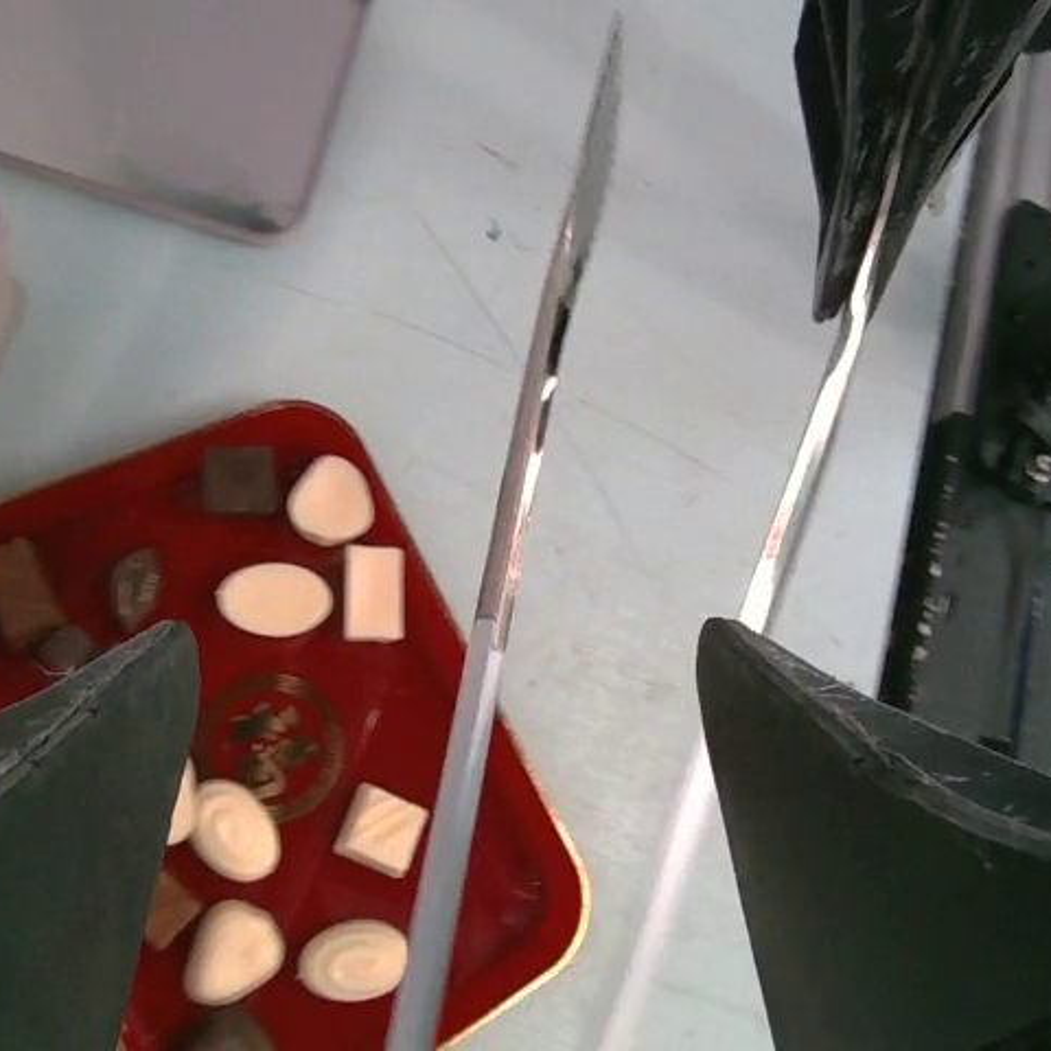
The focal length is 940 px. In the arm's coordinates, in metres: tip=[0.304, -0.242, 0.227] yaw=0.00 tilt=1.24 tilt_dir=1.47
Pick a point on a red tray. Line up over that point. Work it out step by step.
Red tray: pixel (366, 690)
Spot straight below the gripper: (283, 767)
Gap right in the image ≈ 0.030 m
Gap up in the image ≈ 0.030 m
Image right, in the arm's axes = (cos(yaw), sin(yaw)) = (cos(0.00), sin(0.00)) = (1.000, 0.000)
Image up, in the arm's axes = (-sin(yaw), cos(yaw)) = (0.000, 1.000)
Move = gap right × image right + gap up × image up = 0.030 × (1.000, 0.000) + 0.030 × (0.000, 1.000) = (0.030, 0.030) m
Goal = tip + move = (0.304, -0.242) + (0.030, 0.030) = (0.334, -0.212) m
Length of the move = √(0.030² + 0.030²) = 0.042 m
Lined up to begin with (within 0.02 m)? 0.042 ≥ 0.02, so no
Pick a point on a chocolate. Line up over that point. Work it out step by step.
Chocolate: pixel (237, 469)
Spot straight below the gripper: (283, 767)
Gap right in the image ≈ -0.027 m
Gap up in the image ≈ 0.109 m
Image right, in the arm's axes = (cos(yaw), sin(yaw)) = (cos(0.00), sin(0.00)) = (1.000, 0.000)
Image up, in the arm's axes = (-sin(yaw), cos(yaw)) = (0.000, 1.000)
Move = gap right × image right + gap up × image up = -0.027 × (1.000, 0.000) + 0.109 × (0.000, 1.000) = (-0.027, 0.109) m
Goal = tip + move = (0.304, -0.242) + (-0.027, 0.109) = (0.277, -0.133) m
Length of the move = √((-0.027)² + 0.109²) = 0.112 m
Lined up to begin with (within 0.02 m)? 0.112 ≥ 0.02, so no
